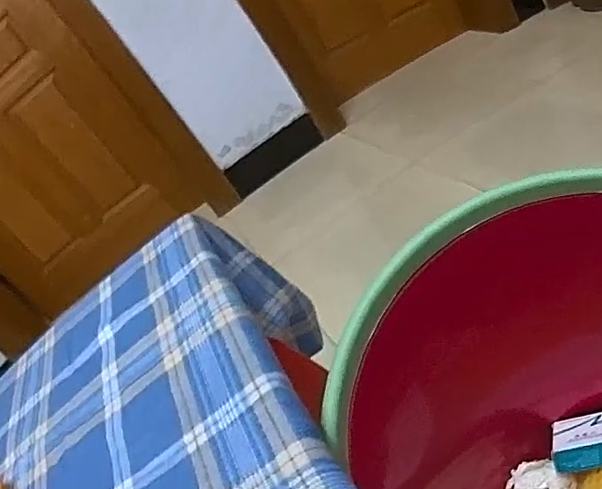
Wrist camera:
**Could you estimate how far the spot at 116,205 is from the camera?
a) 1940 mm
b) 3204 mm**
a) 1940 mm

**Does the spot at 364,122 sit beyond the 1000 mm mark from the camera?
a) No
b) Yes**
b) Yes

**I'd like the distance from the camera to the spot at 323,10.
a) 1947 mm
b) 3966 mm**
a) 1947 mm

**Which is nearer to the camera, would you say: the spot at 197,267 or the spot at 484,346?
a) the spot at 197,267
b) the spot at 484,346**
b) the spot at 484,346

